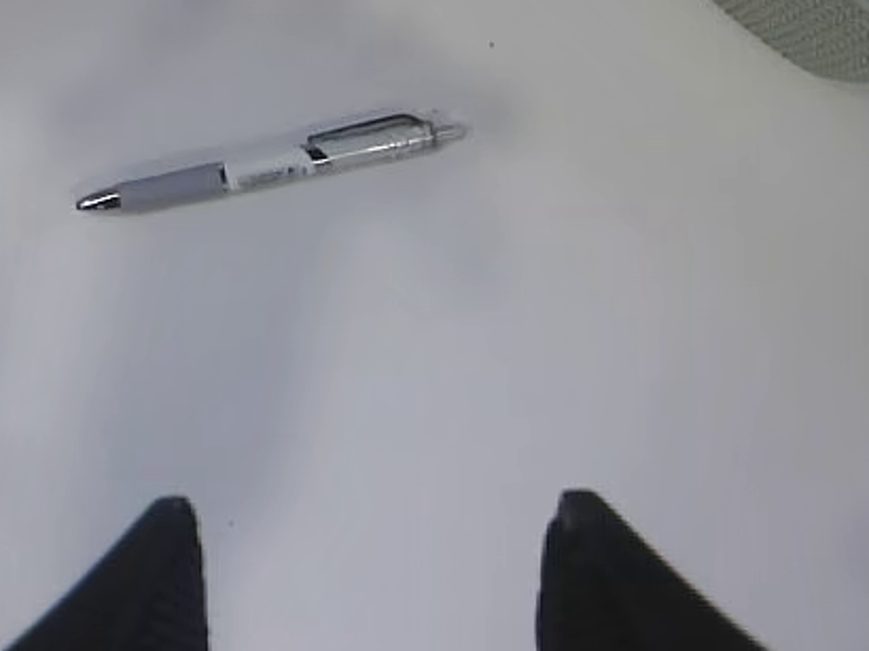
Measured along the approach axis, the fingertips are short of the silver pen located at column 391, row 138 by 290 millimeters.
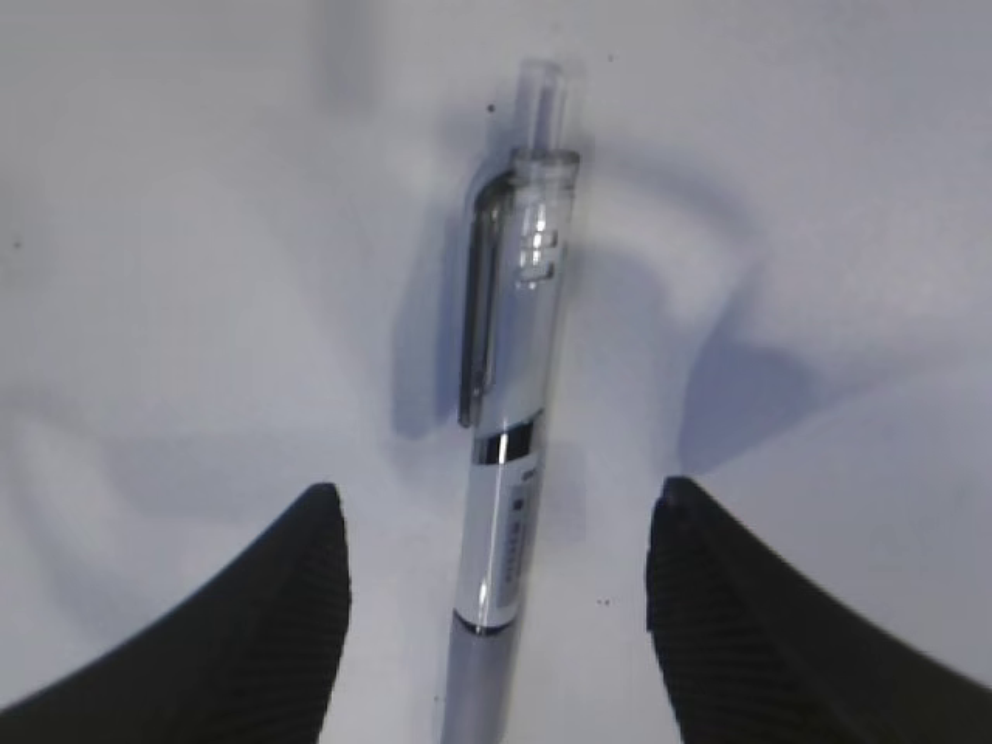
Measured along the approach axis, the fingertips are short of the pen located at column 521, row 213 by 12 millimeters.
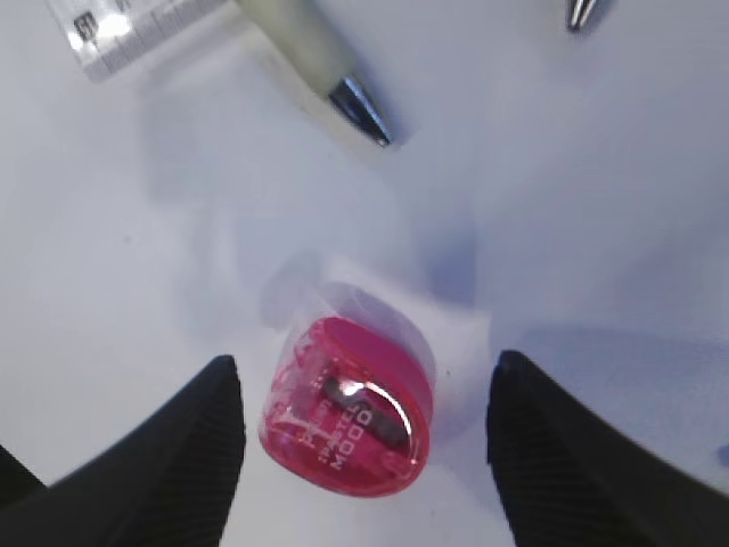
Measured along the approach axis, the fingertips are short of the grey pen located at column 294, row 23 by 26 millimeters.
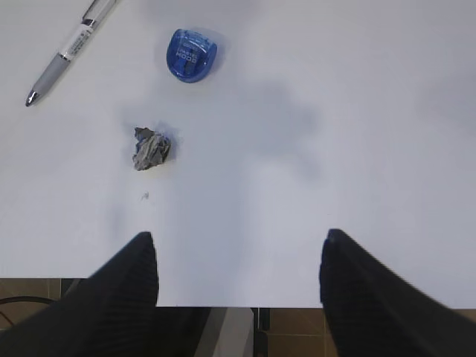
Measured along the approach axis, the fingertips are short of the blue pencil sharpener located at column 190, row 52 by 208 millimeters.
